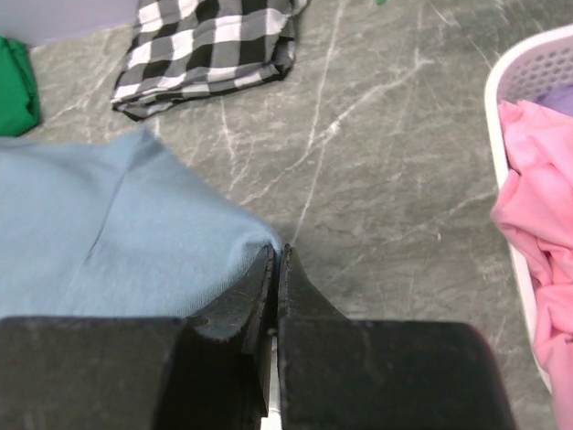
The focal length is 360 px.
For point 396,208 and point 134,11, which is farther from the camera?
Out of point 396,208 and point 134,11, the one further from the camera is point 134,11.

For this image, determine the depth of point 205,79.
The distance between the lens and point 205,79 is 0.499m.

please estimate depth for point 15,58
Point 15,58 is at a depth of 0.649m.

Please identify which of point 479,62 and point 207,135 is nearest the camera.
Of point 479,62 and point 207,135, the lower depth value goes to point 479,62.

Compute the depth of point 263,73 in camera coordinates.
Point 263,73 has a depth from the camera of 0.489m.

Next, the distance between point 396,208 and point 205,79.
Measured point to point, point 396,208 and point 205,79 are 0.313m apart.

